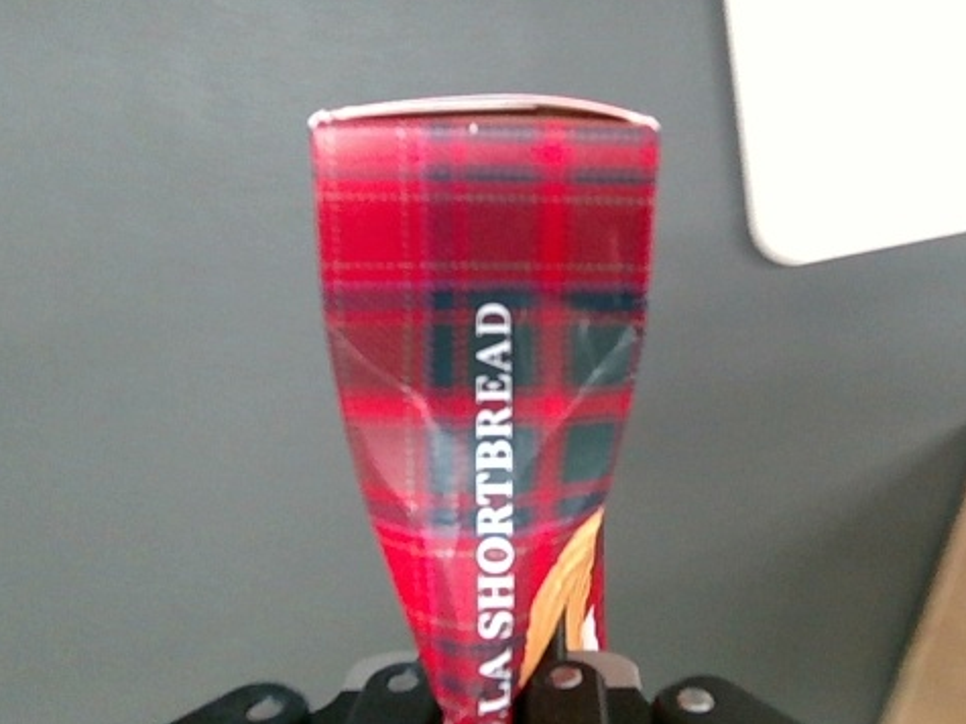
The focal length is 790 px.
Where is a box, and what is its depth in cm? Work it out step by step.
Position in the image: (489, 365)
Endpoints: (482, 103), (515, 698)
Size in pixels = sqrt((515 - 482)**2 + (698 - 103)**2) = 596 px
Physical size ~ 8.1 cm
Depth = focal length * physical size / size in pixels = 790 * 8.1 / 596 = 10.7 cm
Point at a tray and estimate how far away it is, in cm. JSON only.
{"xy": [956, 39], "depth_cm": 52.4}
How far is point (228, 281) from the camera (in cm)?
52.0
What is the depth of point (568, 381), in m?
0.102
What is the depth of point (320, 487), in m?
0.565
